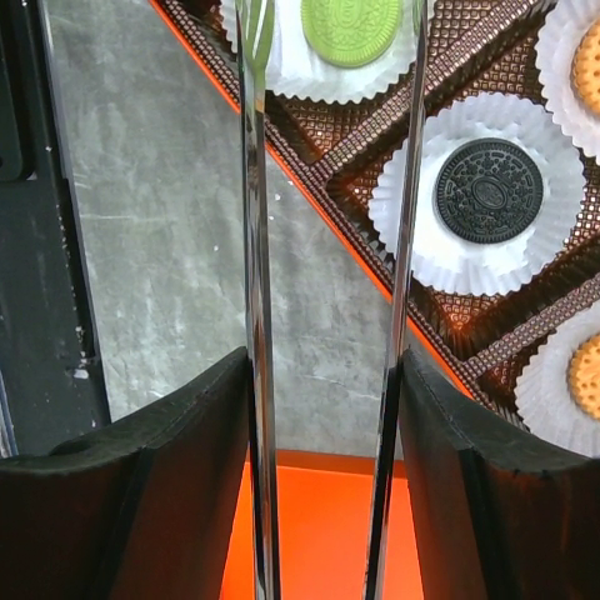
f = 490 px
> If the black cookie at 489,190 and the green cookie at 350,31 are sorted by x with reverse=False, which ends up last, the black cookie at 489,190 or the green cookie at 350,31?
the black cookie
> Excluding the object nearer the right edge of the view, which one remains, the black cookie at 489,190 or the green cookie at 350,31?
the green cookie
> Suppose the image is a map with north at the bottom. Is the green cookie at 350,31 north of the black cookie at 489,190?
no
